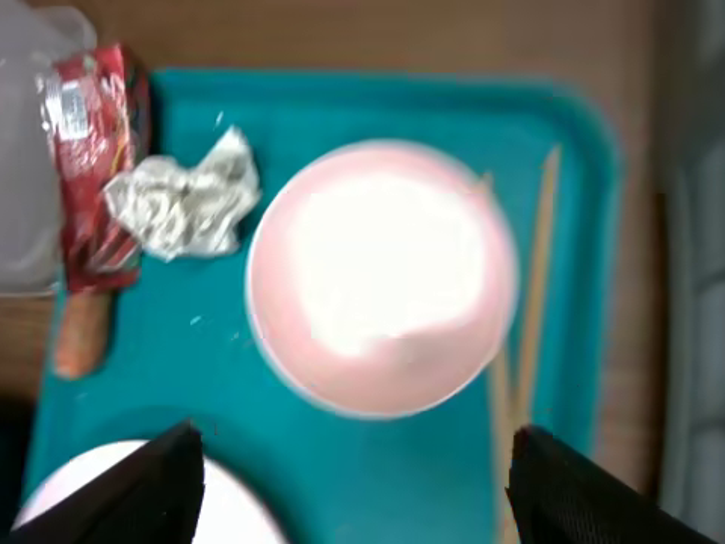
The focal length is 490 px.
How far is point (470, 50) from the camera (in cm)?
26.5
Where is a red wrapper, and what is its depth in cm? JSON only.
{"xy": [95, 85], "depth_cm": 26.9}
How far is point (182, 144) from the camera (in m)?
0.30
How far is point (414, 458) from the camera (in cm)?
25.1
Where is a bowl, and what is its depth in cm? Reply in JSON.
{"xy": [381, 272], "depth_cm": 25.1}
